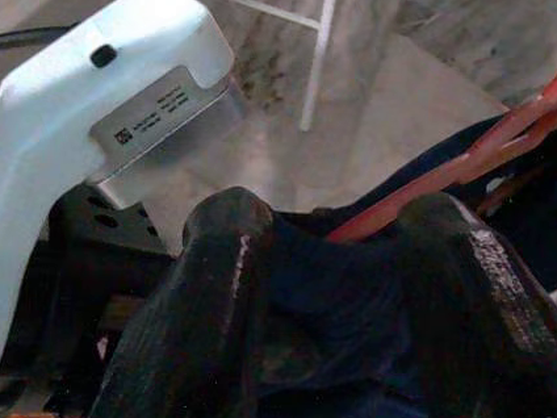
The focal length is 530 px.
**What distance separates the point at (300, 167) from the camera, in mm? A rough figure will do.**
923

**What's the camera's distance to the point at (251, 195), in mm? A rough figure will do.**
98

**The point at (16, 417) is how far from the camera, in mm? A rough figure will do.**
149

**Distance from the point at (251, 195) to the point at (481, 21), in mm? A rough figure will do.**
1079

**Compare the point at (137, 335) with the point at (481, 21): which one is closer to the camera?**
point at (137, 335)

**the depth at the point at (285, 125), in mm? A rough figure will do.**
976

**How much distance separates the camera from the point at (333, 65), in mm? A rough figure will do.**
1034

